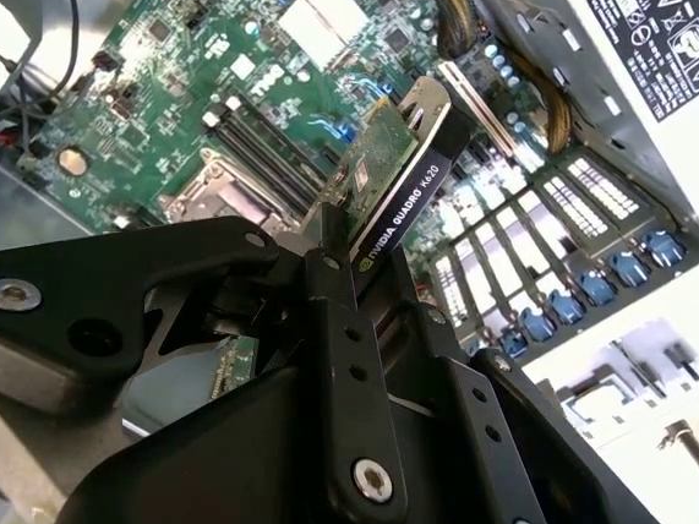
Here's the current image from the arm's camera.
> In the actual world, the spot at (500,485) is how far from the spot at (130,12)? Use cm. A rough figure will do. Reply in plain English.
Straight line: 35 centimetres.
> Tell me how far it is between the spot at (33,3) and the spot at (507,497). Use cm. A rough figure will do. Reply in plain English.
Looks like 33 centimetres.
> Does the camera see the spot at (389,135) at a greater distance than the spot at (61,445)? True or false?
true
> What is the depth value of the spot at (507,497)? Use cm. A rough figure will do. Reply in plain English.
7 centimetres from the camera.
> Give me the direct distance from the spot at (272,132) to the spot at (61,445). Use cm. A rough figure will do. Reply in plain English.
31 centimetres
